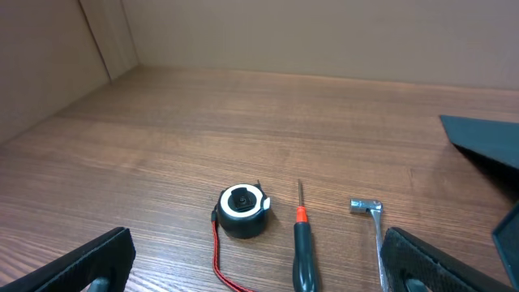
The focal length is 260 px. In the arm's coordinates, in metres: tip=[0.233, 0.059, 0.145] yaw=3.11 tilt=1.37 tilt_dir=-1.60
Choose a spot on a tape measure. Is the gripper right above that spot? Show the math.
Tape measure: at (242, 212)
Where the gripper would land: below the picture
Offset right in the picture ≈ -0.021 m
Offset up in the picture ≈ 0.113 m
Picture right, in the arm's axes = (cos(yaw), sin(yaw)) = (cos(3.11), sin(3.11)) = (-1.000, 0.032)
Picture up, in the arm's axes = (-sin(yaw), cos(yaw)) = (-0.032, -1.000)
Move = offset right × picture right + offset up × picture up = -0.021 × (-1.000, 0.032) + 0.113 × (-0.032, -1.000) = (0.017, -0.114) m
Target = tip + move = (0.233, 0.059) + (0.017, -0.114) = (0.250, -0.055) m
Distance to move = √(0.017² + (-0.114)²) = 0.115 m
Lined up (within 0.02 m)? 0.115 ≥ 0.02, so no
